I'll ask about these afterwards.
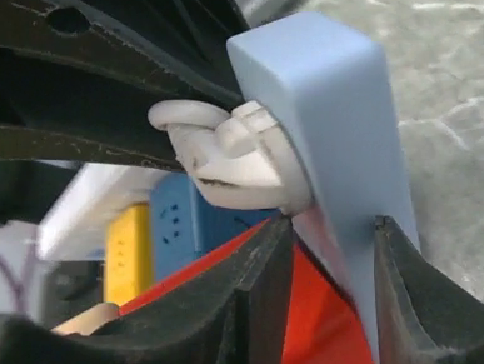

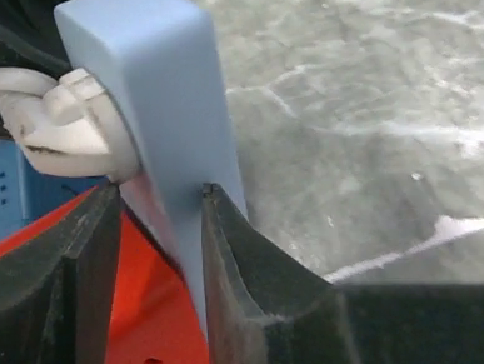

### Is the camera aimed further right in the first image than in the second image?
No

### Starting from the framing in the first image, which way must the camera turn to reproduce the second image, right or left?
Right

